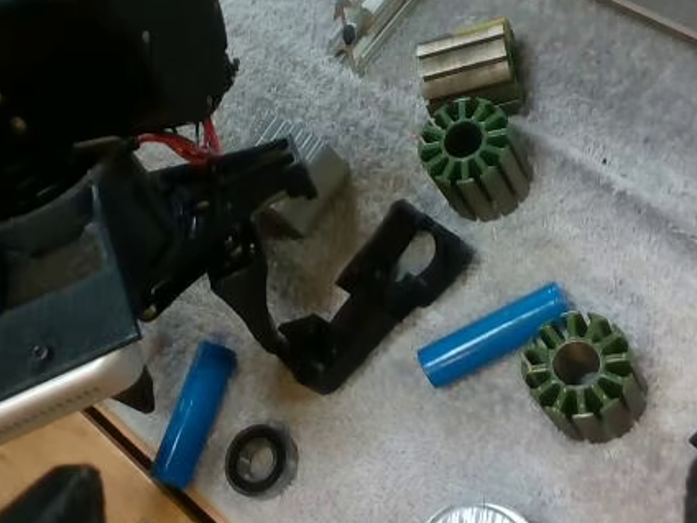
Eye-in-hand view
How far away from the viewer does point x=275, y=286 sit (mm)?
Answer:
467
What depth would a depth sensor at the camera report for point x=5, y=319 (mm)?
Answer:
286
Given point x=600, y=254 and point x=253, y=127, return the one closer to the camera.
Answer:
point x=600, y=254
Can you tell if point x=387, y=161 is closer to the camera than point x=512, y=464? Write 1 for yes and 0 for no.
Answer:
0
